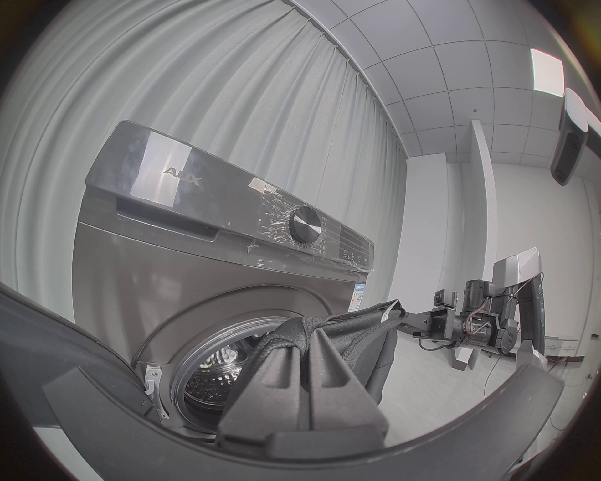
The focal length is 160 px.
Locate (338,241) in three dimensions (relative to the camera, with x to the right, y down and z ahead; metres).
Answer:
(0.082, 0.004, 0.342)

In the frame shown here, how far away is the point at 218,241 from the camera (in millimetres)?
188

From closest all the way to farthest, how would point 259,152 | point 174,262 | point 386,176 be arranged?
point 174,262, point 259,152, point 386,176

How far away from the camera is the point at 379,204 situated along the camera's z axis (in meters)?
1.68

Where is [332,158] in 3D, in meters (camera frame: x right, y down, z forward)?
(0.232, -0.588, 1.099)

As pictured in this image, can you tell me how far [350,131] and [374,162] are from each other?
1.654ft

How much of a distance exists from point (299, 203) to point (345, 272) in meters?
0.20

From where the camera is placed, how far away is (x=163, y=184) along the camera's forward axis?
5.42 inches

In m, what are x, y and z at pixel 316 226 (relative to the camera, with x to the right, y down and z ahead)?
(0.028, -0.022, 0.275)

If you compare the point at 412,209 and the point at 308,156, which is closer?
the point at 308,156

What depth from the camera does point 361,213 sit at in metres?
1.41

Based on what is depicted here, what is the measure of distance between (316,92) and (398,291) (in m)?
2.58

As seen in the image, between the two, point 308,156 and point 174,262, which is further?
point 308,156

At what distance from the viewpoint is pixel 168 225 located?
15.1cm

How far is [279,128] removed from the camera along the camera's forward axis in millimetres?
803

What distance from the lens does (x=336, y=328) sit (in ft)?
0.32

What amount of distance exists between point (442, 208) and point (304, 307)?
2.80 metres

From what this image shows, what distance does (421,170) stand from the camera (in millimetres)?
2310

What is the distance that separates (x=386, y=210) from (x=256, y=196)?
1993mm

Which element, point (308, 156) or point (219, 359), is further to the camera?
point (308, 156)

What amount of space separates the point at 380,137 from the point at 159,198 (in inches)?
89.97

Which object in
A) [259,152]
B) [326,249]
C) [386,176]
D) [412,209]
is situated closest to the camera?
[326,249]

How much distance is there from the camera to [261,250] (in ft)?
0.74
